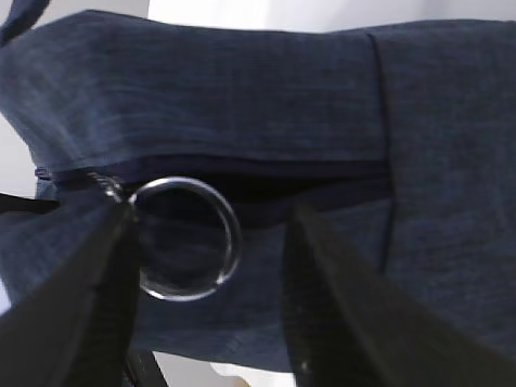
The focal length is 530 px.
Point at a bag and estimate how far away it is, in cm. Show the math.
Position in the image: (385, 128)
Opposite edges: (215, 360), (323, 34)
Apparent size = √((323 - 215)² + (360 - 34)²) = 343 px
True size ≈ 9.9 cm
Depth = focal length · true size / apparent size = 530 · 9.9 / 343 = 15.3 cm
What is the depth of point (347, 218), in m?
0.152
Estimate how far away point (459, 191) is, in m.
0.168
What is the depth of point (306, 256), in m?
0.093
